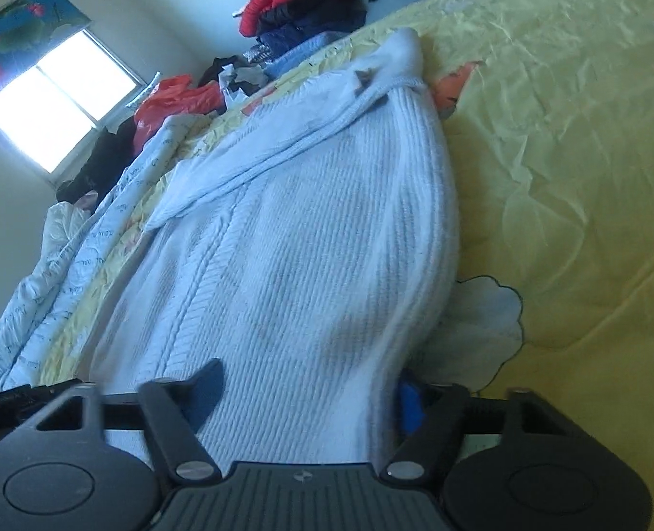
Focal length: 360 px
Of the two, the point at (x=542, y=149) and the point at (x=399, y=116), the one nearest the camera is the point at (x=542, y=149).
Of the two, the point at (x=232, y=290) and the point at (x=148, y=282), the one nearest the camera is the point at (x=232, y=290).
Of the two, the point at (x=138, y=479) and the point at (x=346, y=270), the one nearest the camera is the point at (x=138, y=479).
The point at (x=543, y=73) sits 20.7 cm from the camera.
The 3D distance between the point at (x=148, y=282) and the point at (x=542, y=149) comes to 42.3 cm.
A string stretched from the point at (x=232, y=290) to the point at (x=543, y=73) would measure 29.8 cm.
